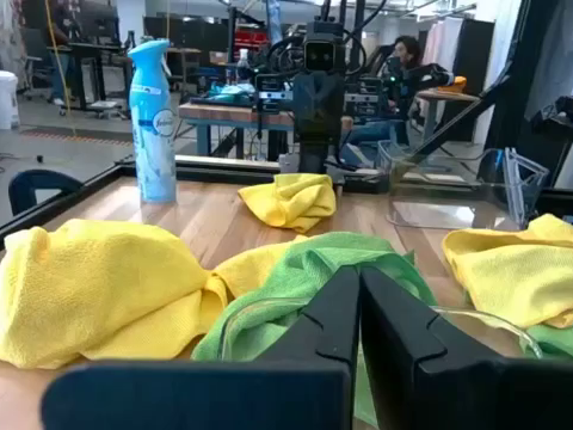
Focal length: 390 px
What vertical offset, in the gripper frame, lies between the yellow microfiber towel at (99, 290) and the gripper's approach axis (cm)? Round it. Use a full sentence. The vertical component of the yellow microfiber towel at (99, 290)'s offset from the gripper axis, in the wrist image, is 10 cm down.
I'm aiming for the green cloth at (314, 257): left or right from here? Use a full sentence. Measured against the claw, the green cloth at (314, 257) lies left.
how far till the fingertips are even with the yellow microfiber towel at (99, 290)
(Unit: cm) Round it. Use a full sentence. Ignoring sideways offset, the yellow microfiber towel at (99, 290) is ahead of the fingertips along the gripper's axis by 17 cm.
If the gripper were to line up with the yellow microfiber towel at (99, 290), would it shift left or right? Use a full sentence. From the hand's current position, the yellow microfiber towel at (99, 290) is to the left.
What is the depth value of the green cloth at (314, 257) (cm)? Round it. Use a full sentence. From where the picture was taken, the green cloth at (314, 257) is about 35 cm away.
